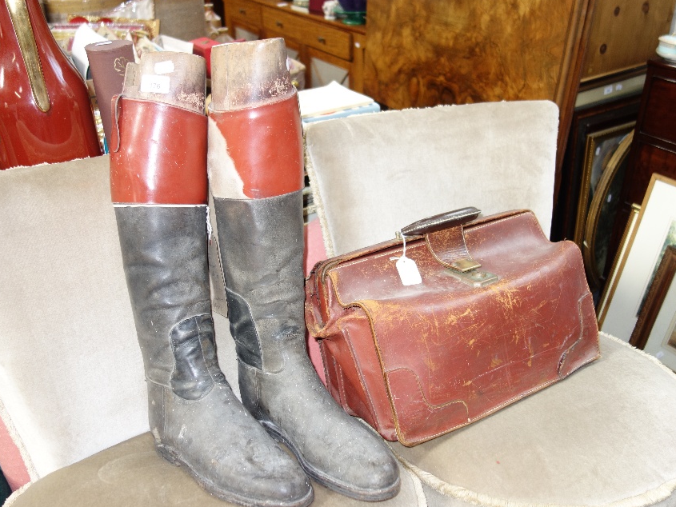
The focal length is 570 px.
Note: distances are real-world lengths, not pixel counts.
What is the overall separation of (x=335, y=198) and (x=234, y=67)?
13.3 inches

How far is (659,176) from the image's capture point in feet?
5.12

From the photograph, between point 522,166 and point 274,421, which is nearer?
point 274,421

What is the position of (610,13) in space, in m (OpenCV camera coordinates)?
(0.70, -0.62, 1.50)

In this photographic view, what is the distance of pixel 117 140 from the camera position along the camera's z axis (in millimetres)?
750

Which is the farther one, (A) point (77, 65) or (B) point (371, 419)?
(A) point (77, 65)

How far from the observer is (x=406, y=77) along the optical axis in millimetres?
2010

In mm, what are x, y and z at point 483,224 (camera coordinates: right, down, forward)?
(259, -52, 1023)

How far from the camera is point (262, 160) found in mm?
788

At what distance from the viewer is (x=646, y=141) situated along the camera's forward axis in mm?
1581

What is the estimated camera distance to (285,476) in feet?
2.44

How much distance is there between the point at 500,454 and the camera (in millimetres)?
864

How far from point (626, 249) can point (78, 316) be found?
1465mm

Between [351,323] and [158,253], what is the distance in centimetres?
30

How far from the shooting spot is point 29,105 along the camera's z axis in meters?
0.90

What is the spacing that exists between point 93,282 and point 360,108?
70 centimetres

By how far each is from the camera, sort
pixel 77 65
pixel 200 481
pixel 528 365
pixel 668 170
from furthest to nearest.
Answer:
pixel 668 170 > pixel 77 65 > pixel 528 365 > pixel 200 481

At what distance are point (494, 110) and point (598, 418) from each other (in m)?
0.62

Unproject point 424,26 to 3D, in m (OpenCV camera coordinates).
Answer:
(0.28, -0.73, 1.85)

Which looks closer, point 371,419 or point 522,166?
point 371,419

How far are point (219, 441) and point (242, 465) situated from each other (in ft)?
0.17

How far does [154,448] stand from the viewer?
89cm

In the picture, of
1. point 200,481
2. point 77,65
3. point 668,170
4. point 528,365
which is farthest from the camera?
point 668,170
